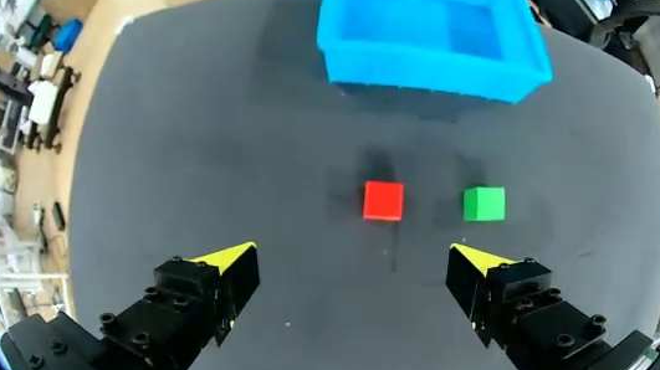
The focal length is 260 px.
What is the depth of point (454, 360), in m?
0.194
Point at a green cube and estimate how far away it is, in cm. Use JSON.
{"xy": [484, 201], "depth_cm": 20.9}
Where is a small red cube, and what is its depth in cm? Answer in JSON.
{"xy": [382, 195], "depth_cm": 21.1}
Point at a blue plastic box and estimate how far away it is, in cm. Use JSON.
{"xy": [412, 18], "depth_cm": 28.9}
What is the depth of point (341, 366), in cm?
19.5
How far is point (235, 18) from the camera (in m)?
0.294
